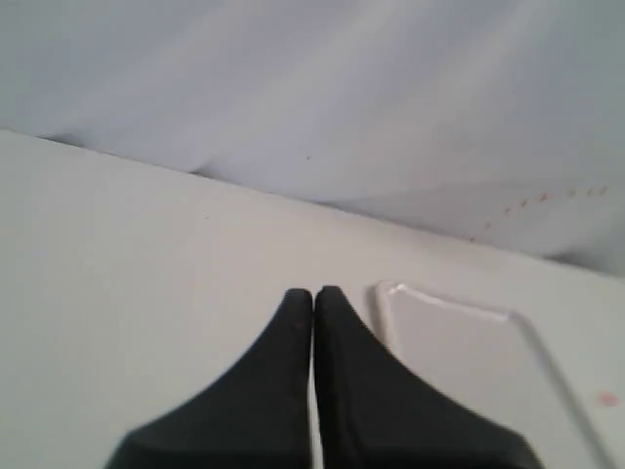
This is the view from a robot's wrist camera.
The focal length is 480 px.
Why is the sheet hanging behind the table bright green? It isn't green; it's pale greyish-white.
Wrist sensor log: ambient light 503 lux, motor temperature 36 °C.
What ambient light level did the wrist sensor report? The wrist sensor reported an ambient light level of 503 lux.
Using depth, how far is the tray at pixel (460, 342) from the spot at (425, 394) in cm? 46.7 cm
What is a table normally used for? It gives you a flat surface to put things on or work at.
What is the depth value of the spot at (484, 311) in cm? 57.4 cm
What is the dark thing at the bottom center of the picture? The gripper's two fingers
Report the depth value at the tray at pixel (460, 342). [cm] 50.8 cm
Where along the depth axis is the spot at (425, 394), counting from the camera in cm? 7.5 cm
